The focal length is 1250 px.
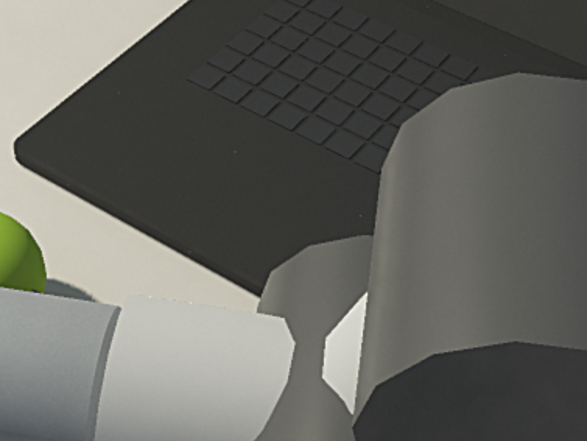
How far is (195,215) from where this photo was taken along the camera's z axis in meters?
0.649

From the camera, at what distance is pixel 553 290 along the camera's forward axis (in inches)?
9.68

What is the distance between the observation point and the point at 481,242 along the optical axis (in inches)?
10.17

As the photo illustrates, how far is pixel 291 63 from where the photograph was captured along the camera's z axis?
2.405 ft

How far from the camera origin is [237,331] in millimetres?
323

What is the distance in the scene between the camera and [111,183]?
0.663 meters
